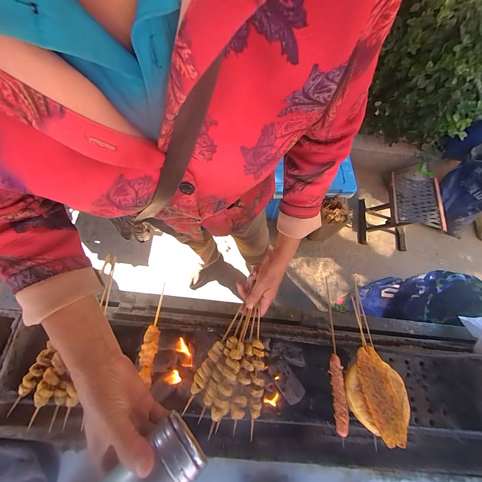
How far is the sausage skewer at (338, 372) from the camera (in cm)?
43.2
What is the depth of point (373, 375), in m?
0.40
